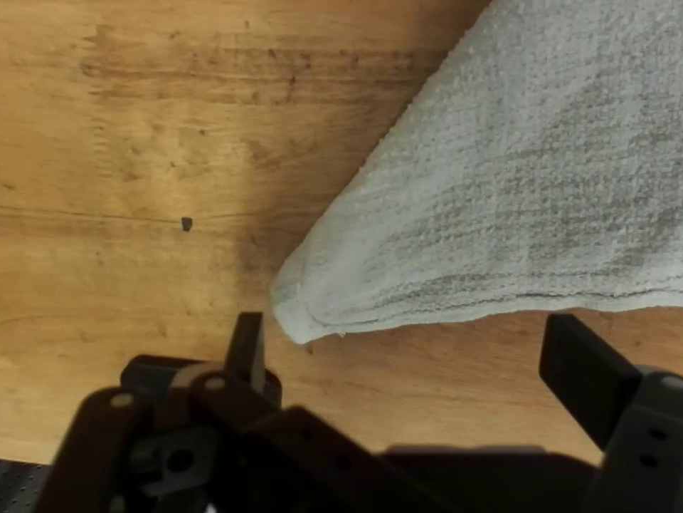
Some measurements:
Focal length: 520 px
viewer distance to point (272, 319) - 0.23 m.
point (85, 315) depth (from camera) - 0.23 m.
farther from viewpoint point (463, 482) vs point (119, 233) - Point (119, 233).
point (368, 232) depth value - 0.19 m.
